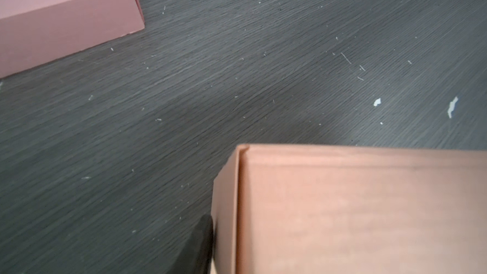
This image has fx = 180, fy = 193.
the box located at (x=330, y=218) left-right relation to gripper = right
